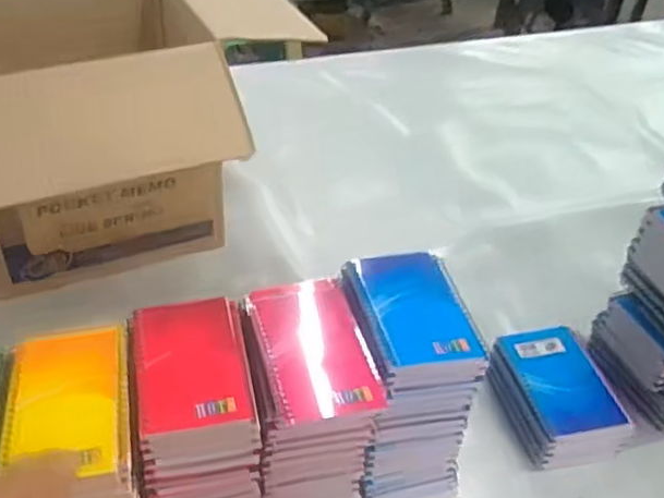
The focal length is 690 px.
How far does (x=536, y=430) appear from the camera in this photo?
0.718 metres

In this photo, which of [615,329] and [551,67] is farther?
[551,67]

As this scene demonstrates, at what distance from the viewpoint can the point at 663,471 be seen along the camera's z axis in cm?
72.4

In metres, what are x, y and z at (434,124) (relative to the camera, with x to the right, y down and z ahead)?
(0.190, -0.233, 1.315)

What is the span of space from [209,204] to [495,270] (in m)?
0.389

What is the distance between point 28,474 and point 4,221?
1.620 feet

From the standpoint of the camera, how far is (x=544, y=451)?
71.7cm

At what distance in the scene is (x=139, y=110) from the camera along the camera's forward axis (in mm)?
731

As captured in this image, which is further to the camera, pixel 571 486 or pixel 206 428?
pixel 571 486

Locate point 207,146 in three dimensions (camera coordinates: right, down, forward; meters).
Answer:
(-0.131, -0.108, 0.716)

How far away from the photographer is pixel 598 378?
0.737 metres

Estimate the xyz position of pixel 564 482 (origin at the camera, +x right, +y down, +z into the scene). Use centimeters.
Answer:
(22.9, 23.2, 70.9)

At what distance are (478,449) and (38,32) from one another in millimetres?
801

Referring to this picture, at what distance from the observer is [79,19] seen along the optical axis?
97.3 cm

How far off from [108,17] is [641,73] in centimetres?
100.4

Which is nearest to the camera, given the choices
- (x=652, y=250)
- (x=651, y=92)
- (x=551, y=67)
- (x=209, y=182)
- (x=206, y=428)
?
(x=206, y=428)

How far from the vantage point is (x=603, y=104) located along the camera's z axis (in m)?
1.387

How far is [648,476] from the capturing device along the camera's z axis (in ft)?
2.343

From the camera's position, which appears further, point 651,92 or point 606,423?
point 651,92

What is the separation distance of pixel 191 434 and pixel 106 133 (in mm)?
356

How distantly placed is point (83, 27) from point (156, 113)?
355 millimetres

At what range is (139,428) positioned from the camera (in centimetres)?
49.9

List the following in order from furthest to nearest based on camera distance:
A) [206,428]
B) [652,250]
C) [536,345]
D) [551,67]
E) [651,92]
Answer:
[551,67]
[651,92]
[536,345]
[652,250]
[206,428]
